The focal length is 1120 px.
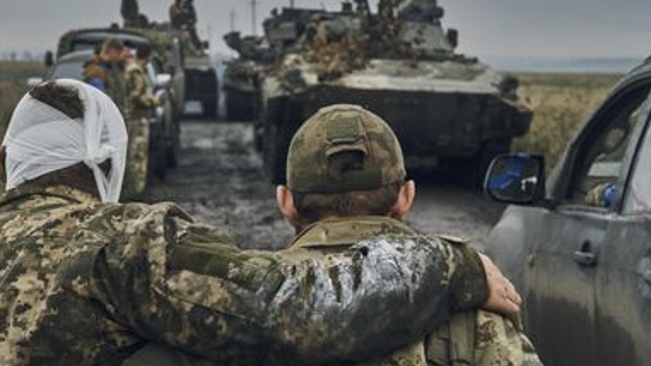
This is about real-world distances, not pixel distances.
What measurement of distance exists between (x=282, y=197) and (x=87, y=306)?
0.52 m

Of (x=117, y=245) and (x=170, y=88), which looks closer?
(x=117, y=245)

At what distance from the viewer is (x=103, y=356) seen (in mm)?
2105

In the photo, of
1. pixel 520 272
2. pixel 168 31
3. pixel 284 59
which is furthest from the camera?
pixel 168 31

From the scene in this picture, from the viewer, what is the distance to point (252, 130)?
22.0 meters

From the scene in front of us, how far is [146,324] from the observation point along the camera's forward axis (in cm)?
204

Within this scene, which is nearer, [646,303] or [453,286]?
[453,286]

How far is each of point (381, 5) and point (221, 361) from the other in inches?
516

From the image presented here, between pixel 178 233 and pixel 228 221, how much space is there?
837 centimetres

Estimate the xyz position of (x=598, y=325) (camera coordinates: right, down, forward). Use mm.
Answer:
(884, 461, 3668)

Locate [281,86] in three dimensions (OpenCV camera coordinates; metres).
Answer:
(-0.51, -1.12, 12.92)

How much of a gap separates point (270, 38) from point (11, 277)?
18.5 metres

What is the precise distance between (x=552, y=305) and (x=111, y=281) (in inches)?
95.6

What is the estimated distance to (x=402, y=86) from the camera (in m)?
12.5

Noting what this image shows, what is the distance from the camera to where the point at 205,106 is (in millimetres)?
24581

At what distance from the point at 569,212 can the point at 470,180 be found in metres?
9.54

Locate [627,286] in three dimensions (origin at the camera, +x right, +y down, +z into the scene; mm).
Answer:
(916, 313, 3434)

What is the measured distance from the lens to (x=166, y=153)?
14.5 meters

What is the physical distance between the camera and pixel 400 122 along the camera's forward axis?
41.0 feet

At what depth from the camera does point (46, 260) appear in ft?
6.96

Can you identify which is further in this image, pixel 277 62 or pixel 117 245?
pixel 277 62

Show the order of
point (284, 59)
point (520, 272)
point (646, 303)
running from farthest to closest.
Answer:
point (284, 59), point (520, 272), point (646, 303)

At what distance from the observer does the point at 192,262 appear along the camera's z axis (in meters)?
2.04
